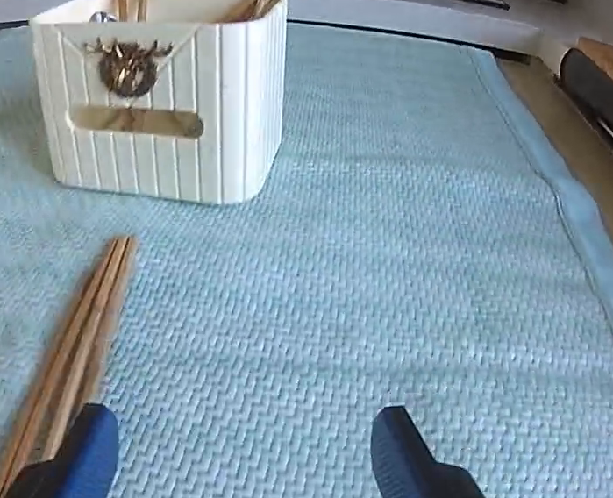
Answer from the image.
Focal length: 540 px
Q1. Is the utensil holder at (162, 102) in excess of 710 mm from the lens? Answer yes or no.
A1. no

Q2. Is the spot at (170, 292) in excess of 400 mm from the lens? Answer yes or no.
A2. no

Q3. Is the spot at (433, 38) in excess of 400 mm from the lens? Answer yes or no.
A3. yes

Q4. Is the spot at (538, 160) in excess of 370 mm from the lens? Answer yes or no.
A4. yes

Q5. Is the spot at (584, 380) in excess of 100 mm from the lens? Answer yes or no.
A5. yes

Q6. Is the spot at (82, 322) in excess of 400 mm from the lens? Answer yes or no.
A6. no

